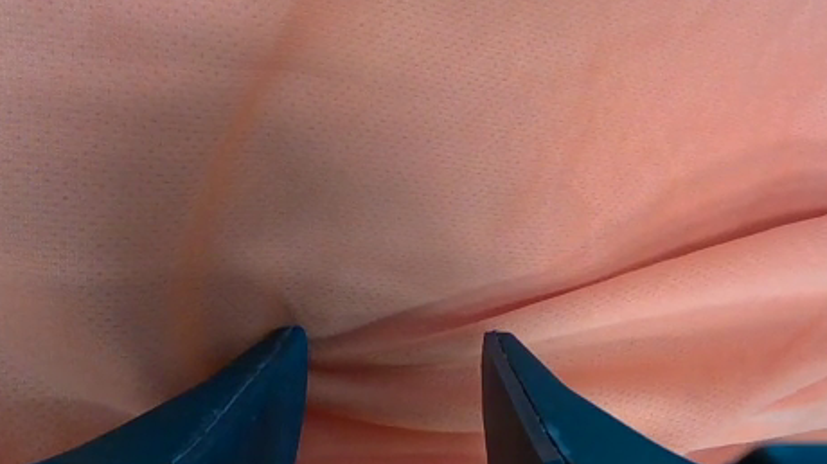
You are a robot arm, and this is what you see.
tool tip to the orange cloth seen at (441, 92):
0.053 meters
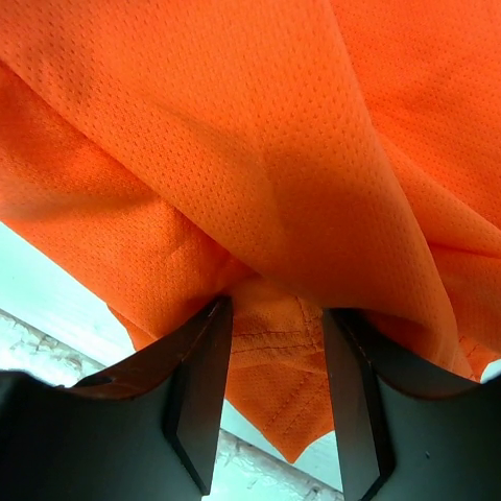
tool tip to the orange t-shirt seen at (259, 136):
0.068 meters
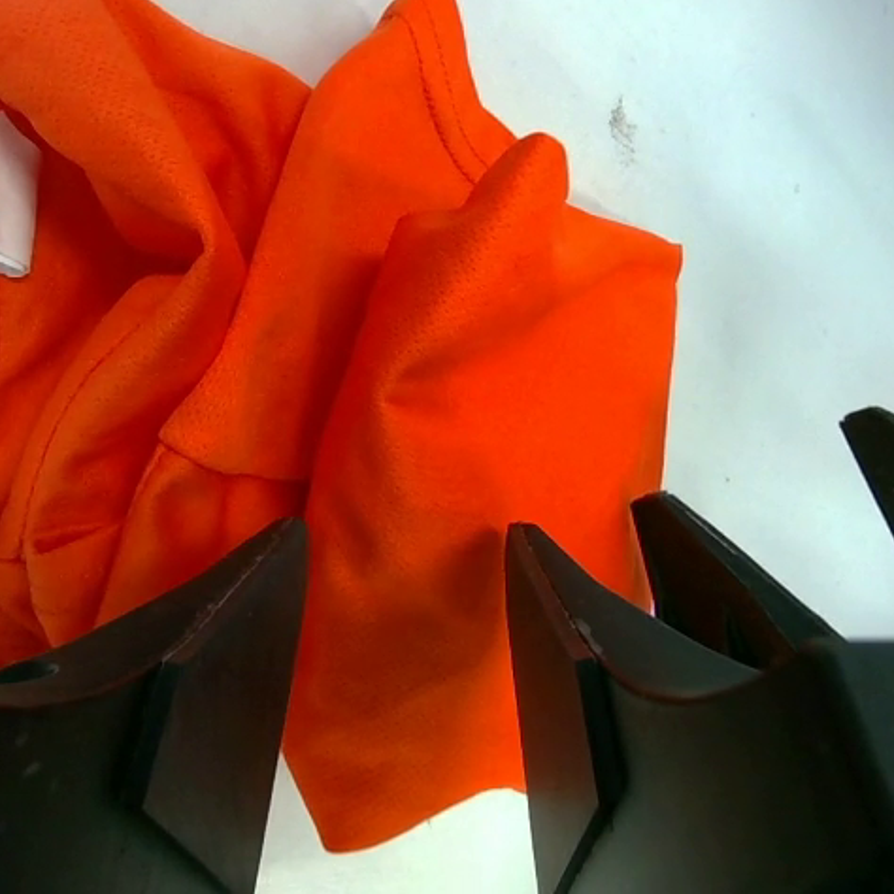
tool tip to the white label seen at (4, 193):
0.105 meters
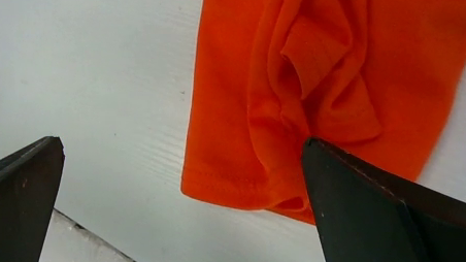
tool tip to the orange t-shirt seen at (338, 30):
0.096 meters
